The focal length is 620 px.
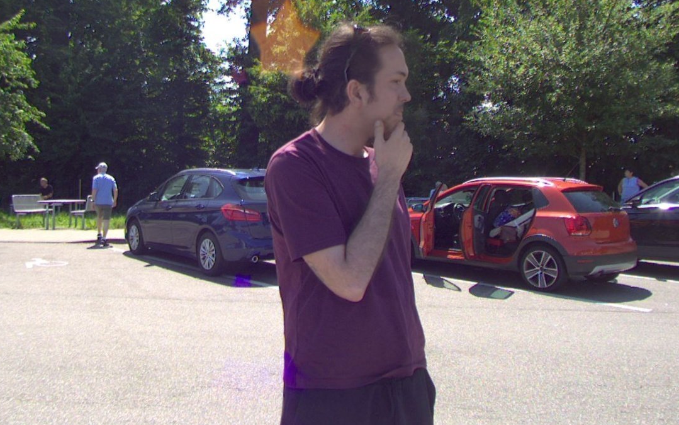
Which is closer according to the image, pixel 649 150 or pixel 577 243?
pixel 577 243

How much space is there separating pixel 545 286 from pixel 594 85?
32.8 feet

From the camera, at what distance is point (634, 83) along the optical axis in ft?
55.3

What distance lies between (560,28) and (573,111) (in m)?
2.32

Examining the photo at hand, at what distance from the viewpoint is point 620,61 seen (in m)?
17.3

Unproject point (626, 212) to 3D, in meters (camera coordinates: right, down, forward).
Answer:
(3.76, -0.03, 9.13)

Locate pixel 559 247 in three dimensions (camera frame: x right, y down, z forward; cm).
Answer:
(278, 42, 872)

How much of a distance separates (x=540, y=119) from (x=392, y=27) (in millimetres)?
17879

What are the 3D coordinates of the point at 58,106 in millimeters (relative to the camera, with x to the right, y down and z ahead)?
(-11622, -4211, 24177)

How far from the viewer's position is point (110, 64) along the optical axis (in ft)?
83.2

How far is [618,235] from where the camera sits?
29.5 ft

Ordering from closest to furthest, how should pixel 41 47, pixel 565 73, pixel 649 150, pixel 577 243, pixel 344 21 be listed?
pixel 344 21
pixel 577 243
pixel 565 73
pixel 649 150
pixel 41 47

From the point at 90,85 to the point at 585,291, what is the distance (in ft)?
75.0

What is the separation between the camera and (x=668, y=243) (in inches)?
414

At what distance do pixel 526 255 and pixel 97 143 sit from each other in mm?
21268

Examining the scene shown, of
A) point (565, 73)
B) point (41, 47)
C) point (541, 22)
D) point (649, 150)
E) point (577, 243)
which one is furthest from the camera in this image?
point (41, 47)

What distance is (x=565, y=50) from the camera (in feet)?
57.1

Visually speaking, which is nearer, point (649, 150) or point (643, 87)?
point (643, 87)

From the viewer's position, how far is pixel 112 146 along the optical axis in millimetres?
26064

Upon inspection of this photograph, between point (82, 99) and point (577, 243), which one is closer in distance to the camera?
point (577, 243)

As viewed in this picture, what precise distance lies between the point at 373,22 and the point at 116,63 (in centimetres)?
2919

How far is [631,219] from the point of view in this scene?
9183 millimetres

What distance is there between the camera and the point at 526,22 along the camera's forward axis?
18262 millimetres
